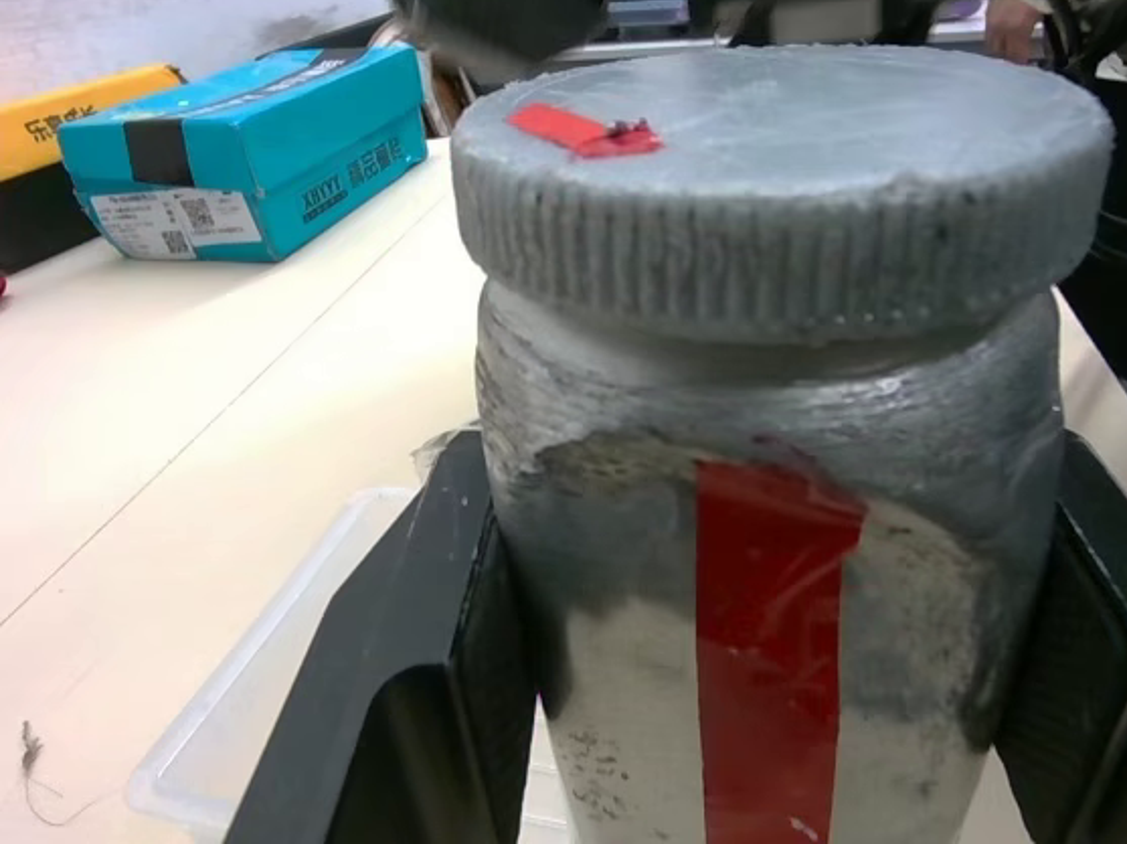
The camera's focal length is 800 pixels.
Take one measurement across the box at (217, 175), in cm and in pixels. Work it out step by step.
Physical size ≈ 29.2 cm
Edge pixels: (92, 218), (420, 108)
Size in pixels = √((420 − 92)² + (218 − 108)²) = 346 px
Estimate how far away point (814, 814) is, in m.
0.071
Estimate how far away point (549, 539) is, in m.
0.065
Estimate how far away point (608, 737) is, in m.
0.073
